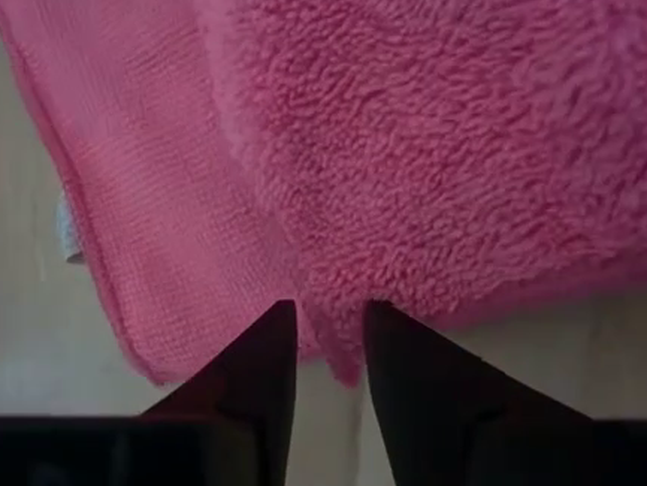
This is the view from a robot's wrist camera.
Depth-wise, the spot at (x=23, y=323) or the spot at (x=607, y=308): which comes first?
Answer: The spot at (x=607, y=308).
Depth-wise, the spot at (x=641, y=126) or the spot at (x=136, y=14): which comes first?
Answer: The spot at (x=641, y=126).
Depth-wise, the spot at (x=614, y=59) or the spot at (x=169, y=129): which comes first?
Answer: The spot at (x=614, y=59).
